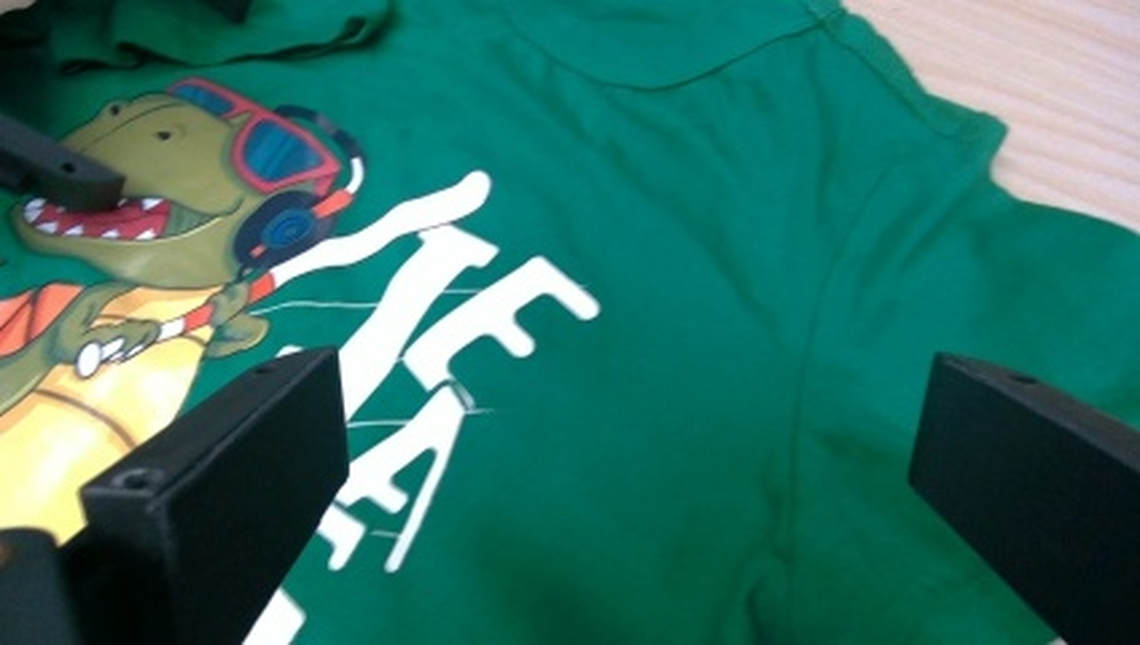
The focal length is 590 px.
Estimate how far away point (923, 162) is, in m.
0.176
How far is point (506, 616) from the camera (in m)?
0.123
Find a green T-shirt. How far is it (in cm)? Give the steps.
Location: (686, 253)
Opposite edges: (41, 322), (1125, 322)
Apparent span = 1125 - 41 = 1084 px
Physical span ≈ 28.8 cm
Depth = focal length · physical span / apparent span = 590 · 28.8 / 1084 = 15.7 cm
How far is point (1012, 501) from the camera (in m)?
0.069
